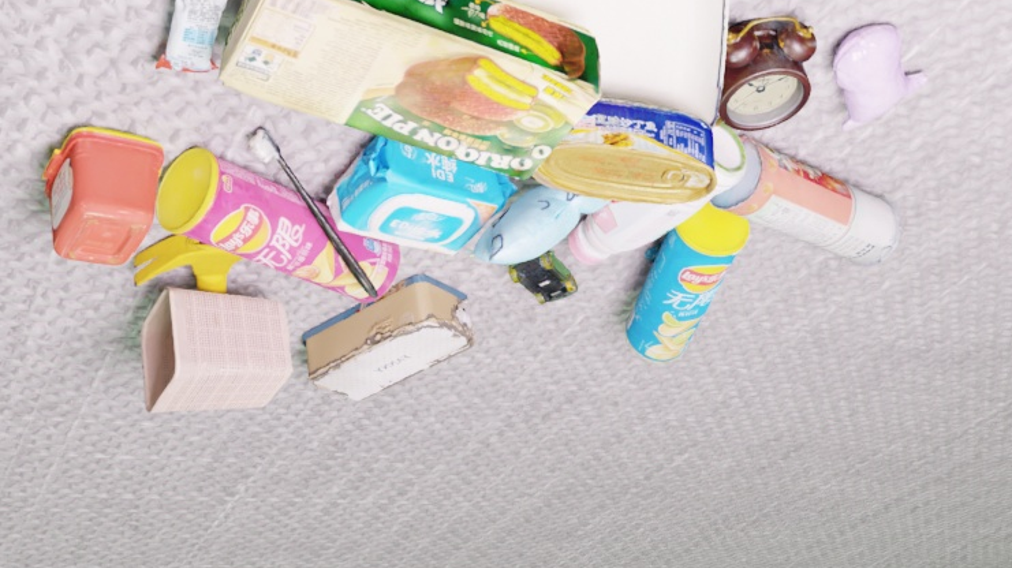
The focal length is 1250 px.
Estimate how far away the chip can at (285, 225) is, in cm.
105.4
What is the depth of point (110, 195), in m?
0.925
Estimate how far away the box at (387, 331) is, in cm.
127.1
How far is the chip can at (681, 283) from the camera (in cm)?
122.5
